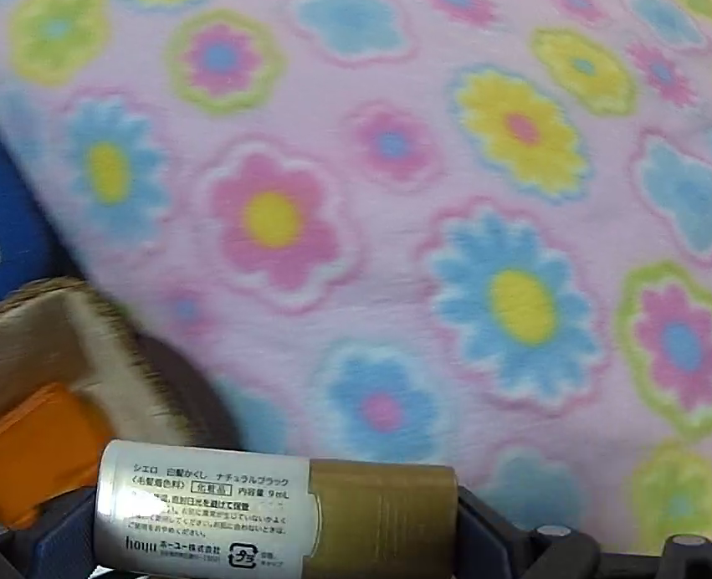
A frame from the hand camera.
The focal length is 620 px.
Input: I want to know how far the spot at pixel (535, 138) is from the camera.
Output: 25.9 cm
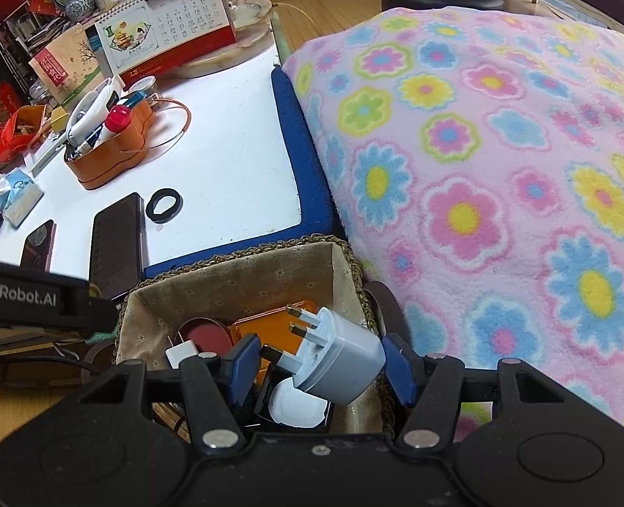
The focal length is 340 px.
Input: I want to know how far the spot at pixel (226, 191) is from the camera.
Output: 39.1 cm
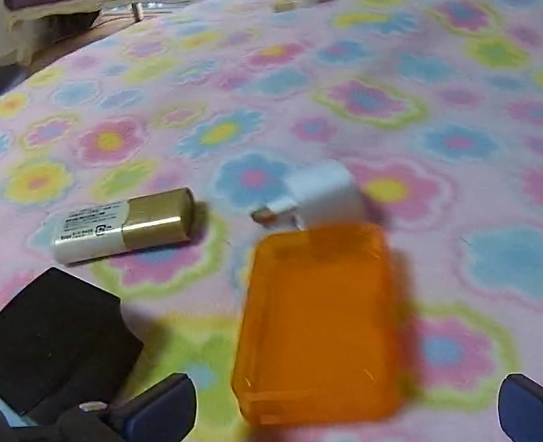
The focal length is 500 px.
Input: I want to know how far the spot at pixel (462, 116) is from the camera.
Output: 30.4 cm
